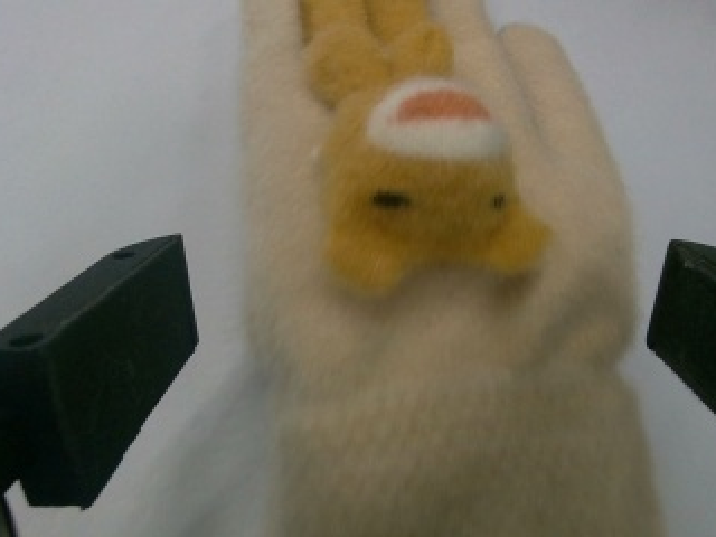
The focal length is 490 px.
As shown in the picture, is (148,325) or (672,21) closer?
(148,325)

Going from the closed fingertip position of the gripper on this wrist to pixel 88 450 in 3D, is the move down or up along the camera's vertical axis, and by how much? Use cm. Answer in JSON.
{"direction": "down", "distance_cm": 2.1}

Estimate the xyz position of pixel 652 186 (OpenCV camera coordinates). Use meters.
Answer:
(0.096, -0.027, 0.152)

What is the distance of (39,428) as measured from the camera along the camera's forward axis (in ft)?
0.191

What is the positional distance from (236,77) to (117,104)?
39 millimetres

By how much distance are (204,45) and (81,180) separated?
61mm

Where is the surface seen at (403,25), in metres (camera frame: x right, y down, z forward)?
(0.015, -0.079, 0.157)

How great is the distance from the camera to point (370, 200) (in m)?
0.106

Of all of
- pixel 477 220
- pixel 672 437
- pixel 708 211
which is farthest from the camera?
pixel 708 211

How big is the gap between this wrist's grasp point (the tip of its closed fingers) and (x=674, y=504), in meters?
0.087

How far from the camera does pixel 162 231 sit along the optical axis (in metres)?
0.146

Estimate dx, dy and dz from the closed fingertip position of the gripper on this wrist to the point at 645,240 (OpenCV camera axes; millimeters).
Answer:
(72, -11, 34)

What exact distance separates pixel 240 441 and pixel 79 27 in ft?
0.497

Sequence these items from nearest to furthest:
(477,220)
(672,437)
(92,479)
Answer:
1. (92,479)
2. (477,220)
3. (672,437)

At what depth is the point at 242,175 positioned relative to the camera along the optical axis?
151mm

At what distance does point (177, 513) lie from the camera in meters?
0.119

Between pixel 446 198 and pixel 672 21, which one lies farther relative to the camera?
pixel 672 21

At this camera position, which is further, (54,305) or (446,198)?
(446,198)

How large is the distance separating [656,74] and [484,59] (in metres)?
0.075

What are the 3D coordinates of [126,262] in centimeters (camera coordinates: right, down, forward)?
(-3.5, -0.1, 7.6)

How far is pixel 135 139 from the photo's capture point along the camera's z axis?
157 mm

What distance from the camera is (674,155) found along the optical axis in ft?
0.514

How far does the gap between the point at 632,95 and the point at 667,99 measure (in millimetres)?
14

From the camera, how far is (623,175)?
153 millimetres

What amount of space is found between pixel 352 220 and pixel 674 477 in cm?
10.8

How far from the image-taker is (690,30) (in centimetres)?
17.7

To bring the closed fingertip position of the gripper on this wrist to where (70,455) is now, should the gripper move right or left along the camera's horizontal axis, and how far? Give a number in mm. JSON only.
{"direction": "left", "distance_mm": 52}
